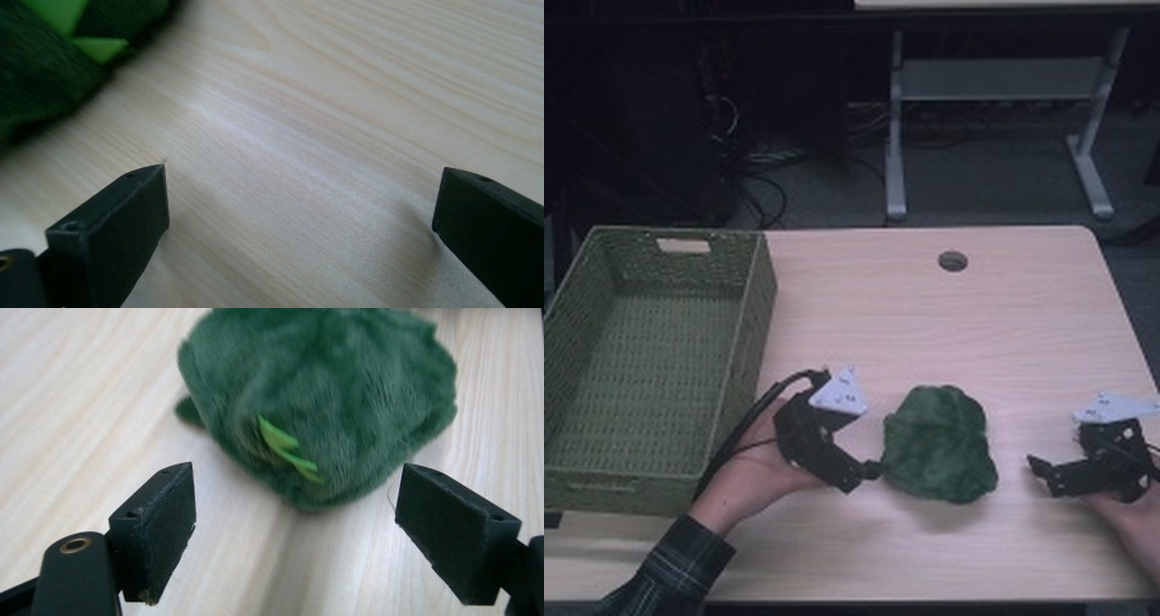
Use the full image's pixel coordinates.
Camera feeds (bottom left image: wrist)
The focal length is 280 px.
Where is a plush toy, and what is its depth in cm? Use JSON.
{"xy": [321, 391], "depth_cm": 12.0}
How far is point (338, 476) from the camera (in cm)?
12.4
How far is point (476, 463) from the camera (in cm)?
18.4
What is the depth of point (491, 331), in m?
0.241
